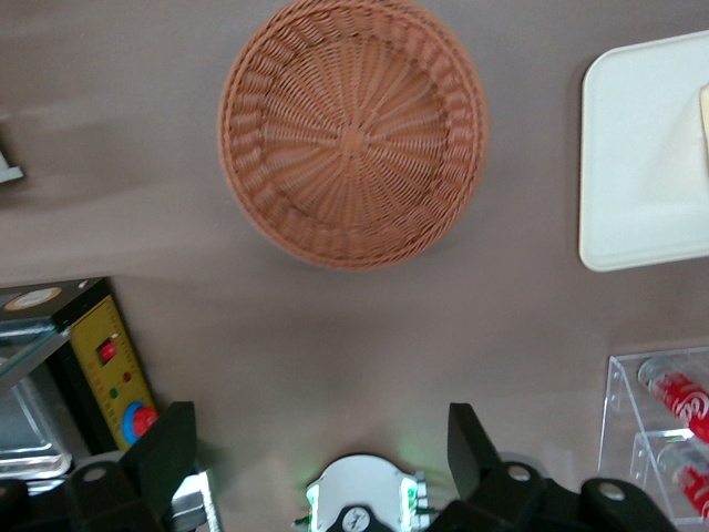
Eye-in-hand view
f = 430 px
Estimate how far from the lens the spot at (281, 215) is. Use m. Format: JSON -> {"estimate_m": 0.526}
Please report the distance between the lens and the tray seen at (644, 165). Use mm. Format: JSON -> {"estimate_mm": 517}
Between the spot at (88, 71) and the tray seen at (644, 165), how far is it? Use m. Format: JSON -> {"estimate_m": 0.667}
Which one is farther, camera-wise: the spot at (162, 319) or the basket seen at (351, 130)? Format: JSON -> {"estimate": "spot at (162, 319)"}
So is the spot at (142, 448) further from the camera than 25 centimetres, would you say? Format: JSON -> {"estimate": false}
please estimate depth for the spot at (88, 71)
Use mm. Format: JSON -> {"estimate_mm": 494}
